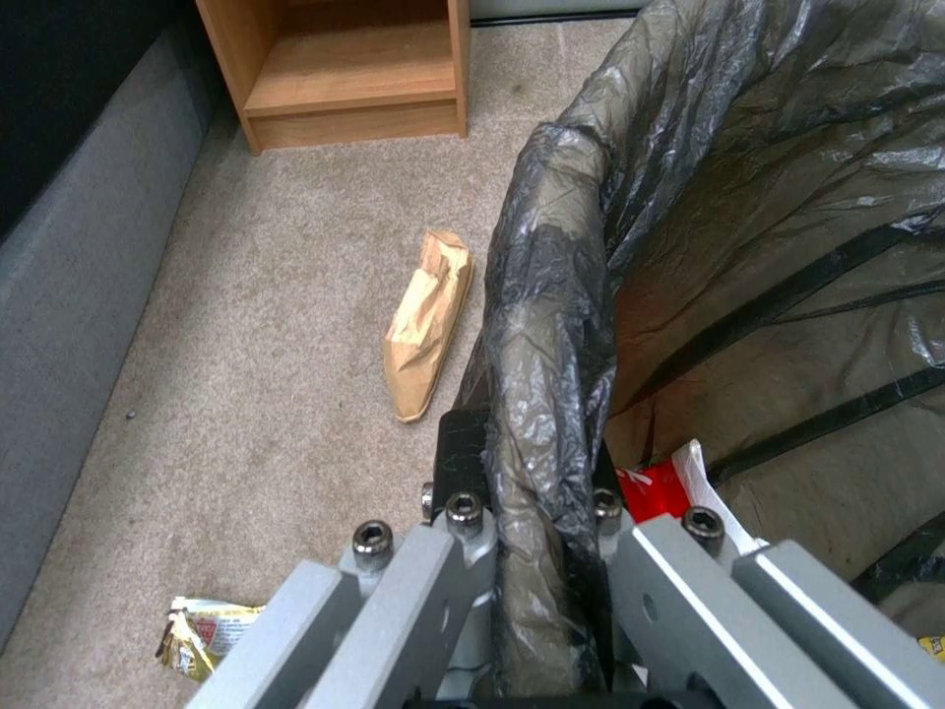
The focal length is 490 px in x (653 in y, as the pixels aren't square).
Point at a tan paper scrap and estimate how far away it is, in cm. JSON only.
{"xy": [427, 321], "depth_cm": 57.4}
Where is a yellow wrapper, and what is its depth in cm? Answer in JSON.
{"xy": [203, 635], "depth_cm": 44.2}
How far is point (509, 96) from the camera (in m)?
0.889
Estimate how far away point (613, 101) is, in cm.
15.7
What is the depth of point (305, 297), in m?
0.688
